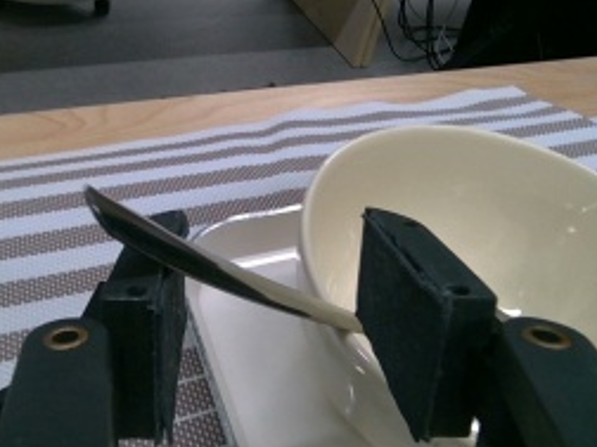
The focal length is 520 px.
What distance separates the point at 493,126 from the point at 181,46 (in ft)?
4.53

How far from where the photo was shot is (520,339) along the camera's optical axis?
72 millimetres

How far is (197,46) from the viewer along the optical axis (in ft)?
5.09

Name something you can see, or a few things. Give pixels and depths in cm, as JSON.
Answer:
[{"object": "bowl", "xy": [534, 232], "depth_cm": 20.0}]

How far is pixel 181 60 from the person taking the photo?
4.853ft

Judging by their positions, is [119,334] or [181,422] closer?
[119,334]

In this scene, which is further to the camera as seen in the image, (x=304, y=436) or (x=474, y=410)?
(x=304, y=436)

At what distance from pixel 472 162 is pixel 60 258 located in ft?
0.53

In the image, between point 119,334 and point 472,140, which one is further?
point 472,140

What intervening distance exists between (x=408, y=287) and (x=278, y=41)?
1.68 meters

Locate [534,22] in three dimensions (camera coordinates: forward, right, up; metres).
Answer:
(1.291, 0.542, 0.472)

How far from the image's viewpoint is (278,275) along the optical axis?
21.5 centimetres

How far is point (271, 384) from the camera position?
0.18 m

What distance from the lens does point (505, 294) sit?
209 mm

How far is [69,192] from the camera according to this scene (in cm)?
22.4

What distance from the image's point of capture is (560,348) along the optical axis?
0.07 metres

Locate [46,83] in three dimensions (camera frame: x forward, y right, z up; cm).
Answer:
(128.1, -67.1, 37.3)

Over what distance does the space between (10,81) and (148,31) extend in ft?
1.55
